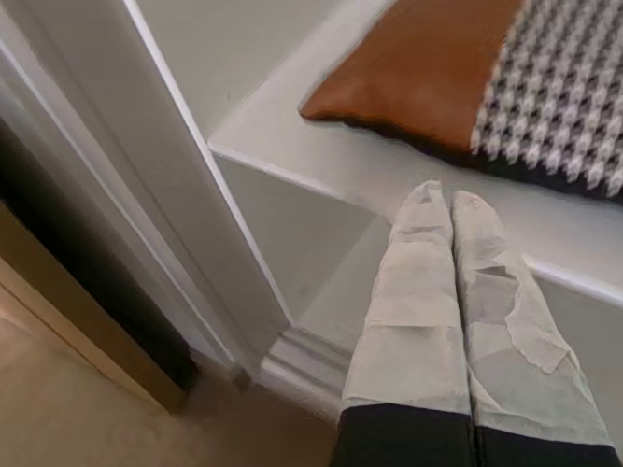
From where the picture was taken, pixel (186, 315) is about 1009 mm away.
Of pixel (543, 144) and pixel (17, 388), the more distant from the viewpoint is pixel (17, 388).
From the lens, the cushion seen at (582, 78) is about 524 mm away.
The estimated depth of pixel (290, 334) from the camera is 1158 mm.
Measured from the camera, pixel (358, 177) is 666 mm away.
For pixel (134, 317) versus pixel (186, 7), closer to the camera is pixel (186, 7).
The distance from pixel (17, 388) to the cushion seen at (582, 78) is 1294 mm.
